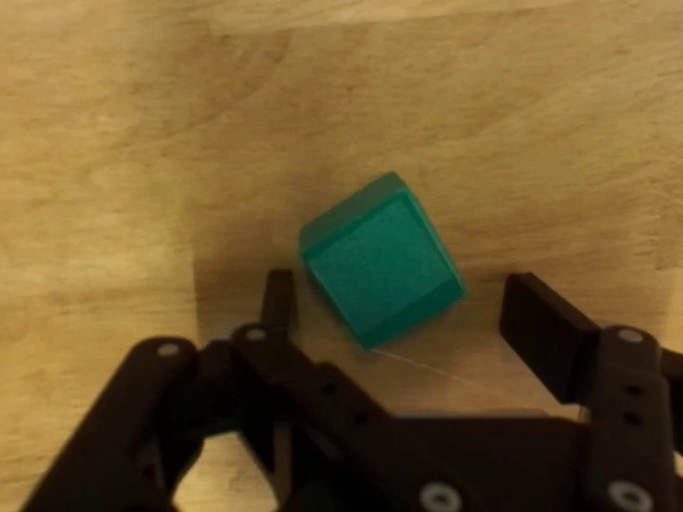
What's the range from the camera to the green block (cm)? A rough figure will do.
14 cm
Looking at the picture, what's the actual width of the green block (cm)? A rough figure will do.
3 cm
